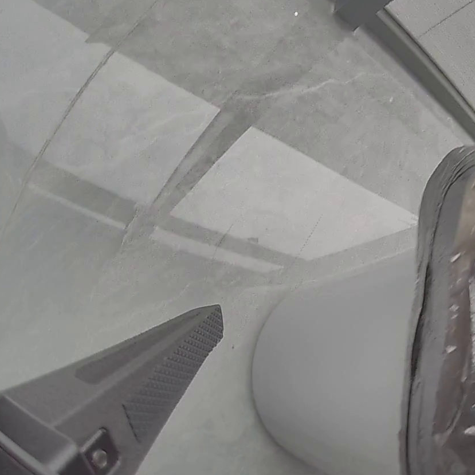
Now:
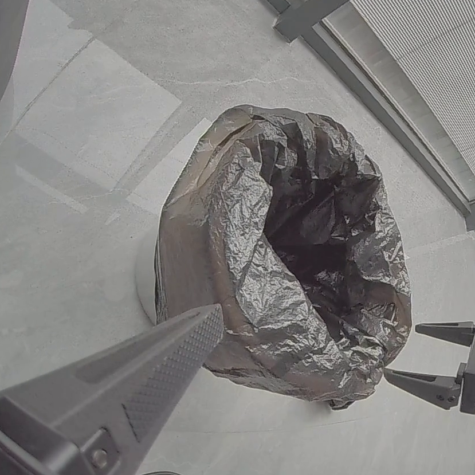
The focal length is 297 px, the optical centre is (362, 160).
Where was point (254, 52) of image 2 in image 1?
[321, 46]
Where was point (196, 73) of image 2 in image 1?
[265, 82]
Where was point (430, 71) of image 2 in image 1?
out of view
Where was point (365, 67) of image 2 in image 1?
[430, 53]
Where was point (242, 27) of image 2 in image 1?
[301, 16]
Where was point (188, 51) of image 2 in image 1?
[248, 52]
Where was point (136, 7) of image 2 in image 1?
out of view
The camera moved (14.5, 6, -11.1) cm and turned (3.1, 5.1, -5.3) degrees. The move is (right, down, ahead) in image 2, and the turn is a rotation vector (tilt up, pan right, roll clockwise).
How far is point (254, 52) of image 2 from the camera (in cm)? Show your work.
Same point in image 1: (321, 46)
Lens distortion: too large to triangulate
Depth by eye ≈ 63.0 cm
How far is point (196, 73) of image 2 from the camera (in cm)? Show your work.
Same point in image 1: (265, 82)
Lens distortion: too large to triangulate
Depth by eye ≈ 47.0 cm
